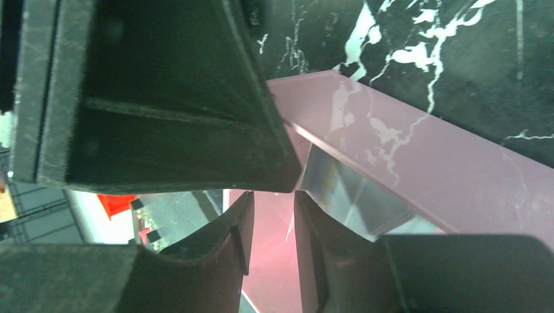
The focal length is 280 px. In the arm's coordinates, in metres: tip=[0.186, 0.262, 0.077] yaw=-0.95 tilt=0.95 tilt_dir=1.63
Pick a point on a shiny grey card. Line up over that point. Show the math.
Shiny grey card: at (346, 192)
Going straight down, the gripper lands at: (338, 159)
Error right in the image: about 0.009 m
Error up in the image: about -0.022 m
Image right, in the arm's axes = (cos(yaw), sin(yaw)) = (cos(-0.95), sin(-0.95)) = (0.582, -0.813)
Image up, in the arm's axes = (-sin(yaw), cos(yaw)) = (0.813, 0.582)
Move = error right * image right + error up * image up = 0.009 * (0.582, -0.813) + (-0.022) * (0.813, 0.582) = (-0.013, -0.020) m
New position = tip + move = (0.186, 0.262) + (-0.013, -0.020) = (0.173, 0.242) m
Length of the move = sqrt((-0.013)^2 + (-0.020)^2) = 0.024 m
Already lined up (within 0.02 m)? 0.024 >= 0.02, so no
